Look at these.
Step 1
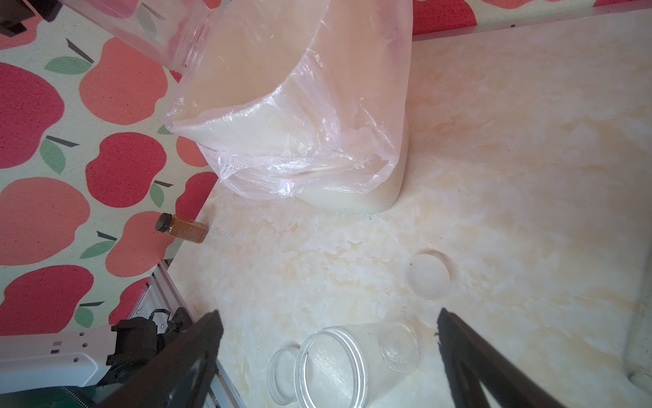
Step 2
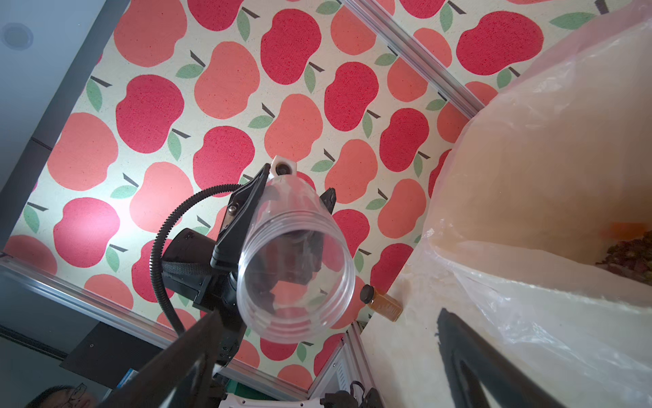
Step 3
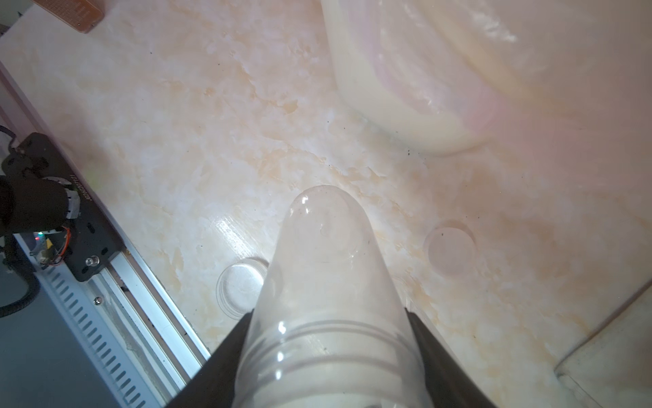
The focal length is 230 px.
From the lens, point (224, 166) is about 30 cm away.
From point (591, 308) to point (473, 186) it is 18 cm.
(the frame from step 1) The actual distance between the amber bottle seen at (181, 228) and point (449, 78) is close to 65 cm.
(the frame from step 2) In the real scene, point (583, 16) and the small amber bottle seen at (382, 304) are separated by 65 cm, point to point.
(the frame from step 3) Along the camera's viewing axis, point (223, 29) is 31 cm out.
